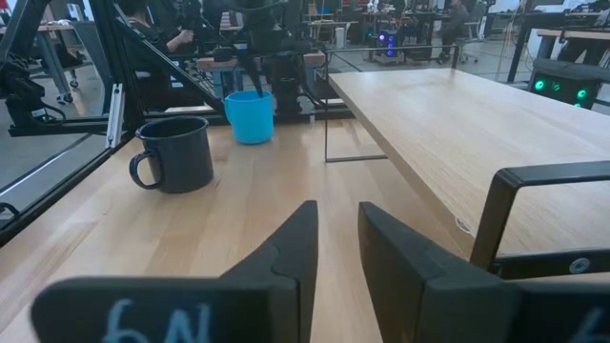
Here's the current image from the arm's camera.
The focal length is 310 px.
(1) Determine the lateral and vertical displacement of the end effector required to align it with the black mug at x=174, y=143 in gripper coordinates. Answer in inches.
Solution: It's 7.5 inches to the left and 2.2 inches down.
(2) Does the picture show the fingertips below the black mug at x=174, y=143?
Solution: Yes.
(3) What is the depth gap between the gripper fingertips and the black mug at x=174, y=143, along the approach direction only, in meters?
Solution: Around 0.315 meters forward.
